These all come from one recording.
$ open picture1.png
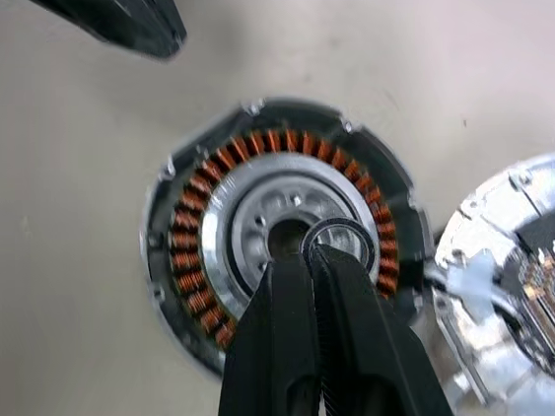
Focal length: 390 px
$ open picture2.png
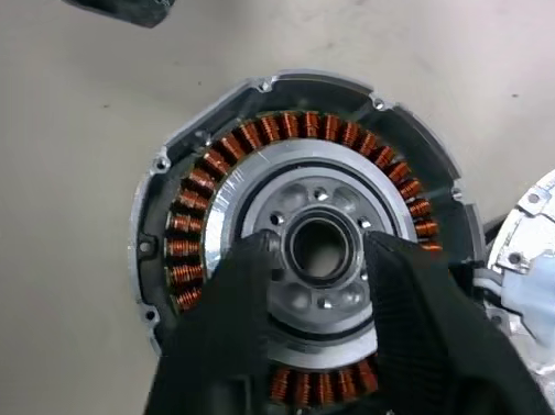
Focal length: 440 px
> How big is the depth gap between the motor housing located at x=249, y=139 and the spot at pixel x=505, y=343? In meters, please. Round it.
0.05
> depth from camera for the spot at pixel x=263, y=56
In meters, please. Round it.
0.15
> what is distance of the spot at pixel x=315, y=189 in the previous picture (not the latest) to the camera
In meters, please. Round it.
0.13
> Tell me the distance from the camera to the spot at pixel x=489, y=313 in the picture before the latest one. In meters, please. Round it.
0.12
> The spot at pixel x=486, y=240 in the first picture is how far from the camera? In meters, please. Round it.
0.13
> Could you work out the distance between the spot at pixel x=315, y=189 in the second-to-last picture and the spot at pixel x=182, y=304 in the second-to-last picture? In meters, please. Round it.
0.06
